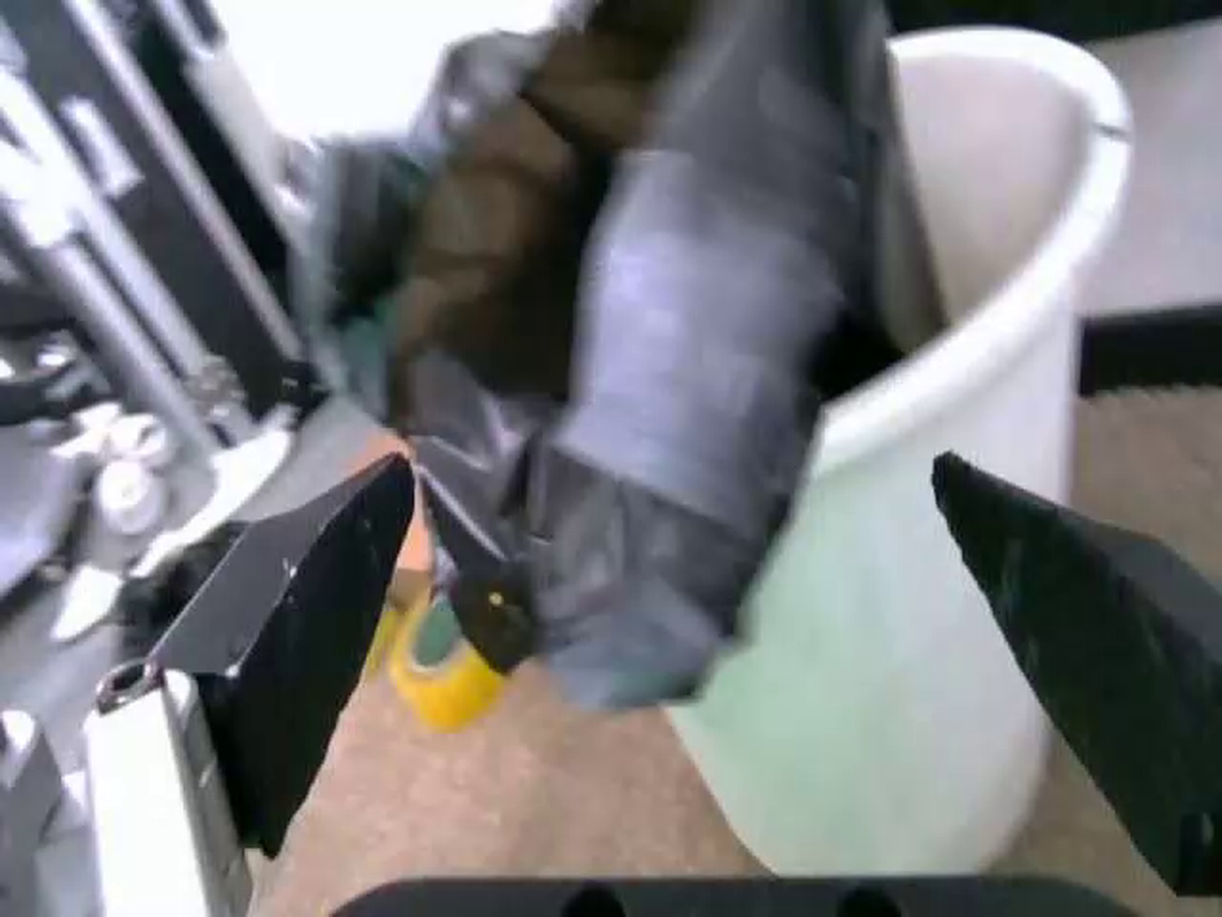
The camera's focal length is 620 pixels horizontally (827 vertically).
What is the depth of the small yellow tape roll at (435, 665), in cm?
55.8
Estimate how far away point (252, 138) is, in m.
1.163
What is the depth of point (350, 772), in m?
0.596
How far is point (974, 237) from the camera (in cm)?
31.2
